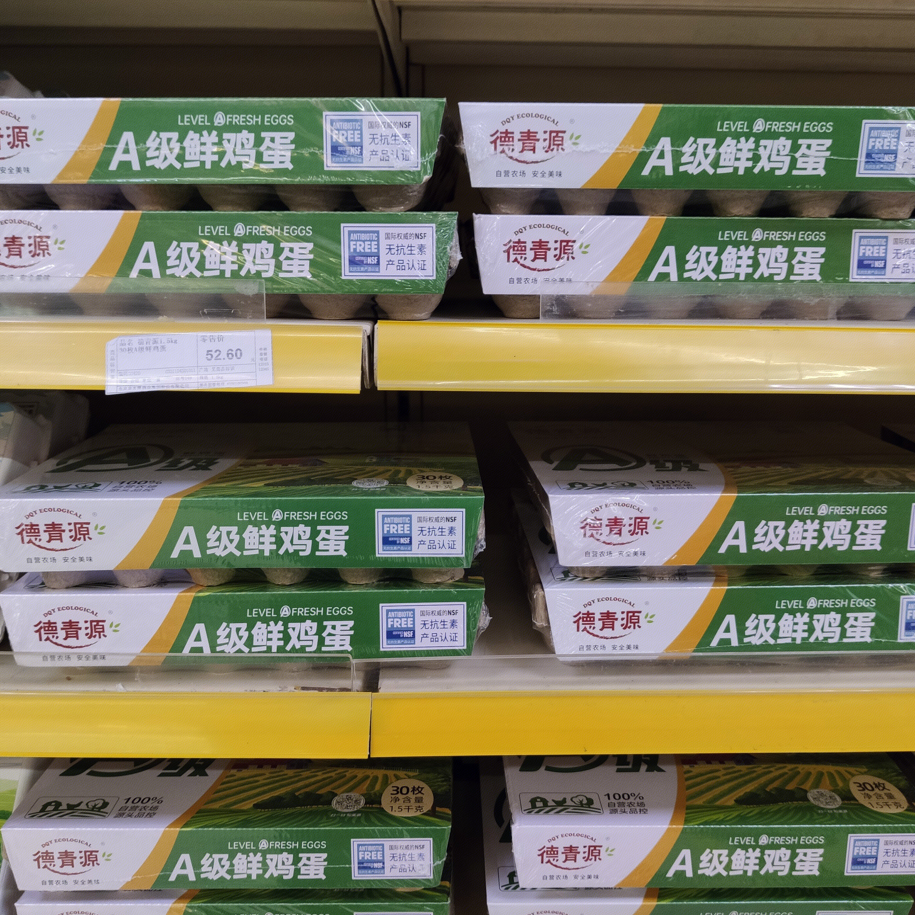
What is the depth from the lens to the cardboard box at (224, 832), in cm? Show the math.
Edge pixels: (4, 823), (451, 823)
Real size across the view: about 36.6 cm
Size in the image = 451 - 4 = 447 px
Focal length: about 920 px
Depth = focal length * real size / size in the image = 920 * 36.6 / 447 = 75.3 cm
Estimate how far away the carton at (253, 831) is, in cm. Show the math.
Edge pixels: (3, 826), (451, 826)
Real size across the view: about 36.6 cm
Size in the image = 451 - 3 = 448 px
Depth = focal length * real size / size in the image = 920 * 36.6 / 448 = 75.2 cm
